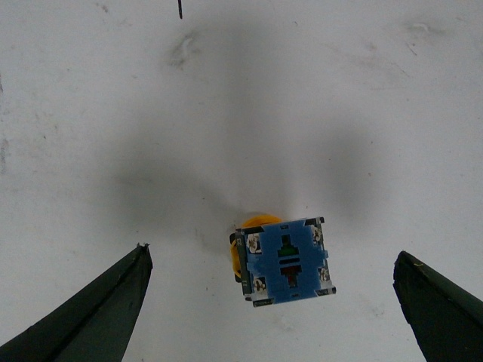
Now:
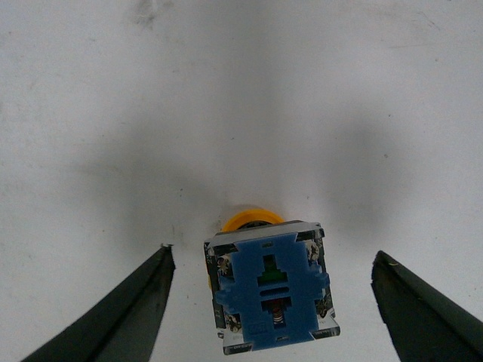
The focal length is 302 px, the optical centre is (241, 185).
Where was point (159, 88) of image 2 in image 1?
[187, 116]
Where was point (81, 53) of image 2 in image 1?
[125, 87]
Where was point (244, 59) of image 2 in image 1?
[255, 95]
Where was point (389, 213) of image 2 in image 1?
[373, 221]
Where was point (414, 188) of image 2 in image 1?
[393, 201]
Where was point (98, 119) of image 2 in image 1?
[136, 140]
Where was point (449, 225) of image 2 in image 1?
[422, 232]
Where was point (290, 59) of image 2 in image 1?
[292, 96]
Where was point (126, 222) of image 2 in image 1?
[157, 224]
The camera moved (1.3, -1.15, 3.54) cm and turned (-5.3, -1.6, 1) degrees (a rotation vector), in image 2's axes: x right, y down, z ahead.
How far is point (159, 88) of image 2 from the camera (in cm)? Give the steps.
In image 1: (187, 116)
Lens distortion: small
With the camera's turn undone = (187, 116) rotated by (5.3, 1.6, -1) degrees = (193, 87)
Disparity in x = 193 − 159 = 34 px
Pixels from centre = 193 − 241 = -48 px
Depth = (focal length × move right − pixels from centre × move ahead) / disparity = (302 × 1.3 − (-48) × 3.54) / 34 = (392.6 − (-169.92)) / 34 = 562.52 / 34 = 16.5 cm
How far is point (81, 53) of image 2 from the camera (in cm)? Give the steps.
In image 1: (125, 87)
Lens distortion: small
With the camera's turn undone = (125, 87) rotated by (5.3, 1.6, -1) degrees = (129, 58)
Disparity in x = 129 − 81 = 48 px
Pixels from centre = 129 − 241 = -112 px
Depth = (focal length × move right − pixels from centre × move ahead) / disparity = (302 × 1.3 − (-112) × 3.54) / 48 = (392.6 − (-396.48)) / 48 = 789.08 / 48 = 16.4 cm
